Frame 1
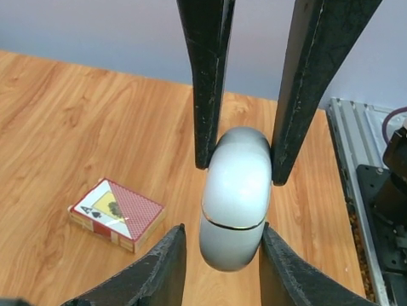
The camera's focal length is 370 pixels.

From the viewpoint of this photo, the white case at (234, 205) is 11.3 cm away.
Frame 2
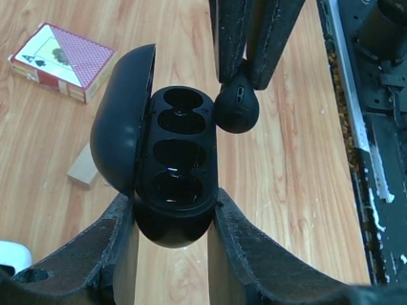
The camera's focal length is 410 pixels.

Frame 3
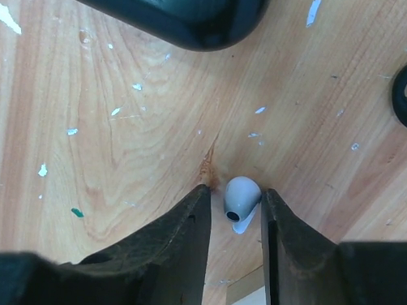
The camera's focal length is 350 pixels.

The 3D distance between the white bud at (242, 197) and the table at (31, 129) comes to 8.8 cm.
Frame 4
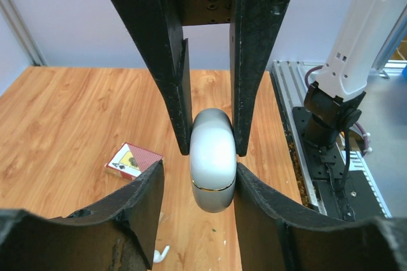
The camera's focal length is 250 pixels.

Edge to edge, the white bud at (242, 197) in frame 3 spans 1.4 cm.
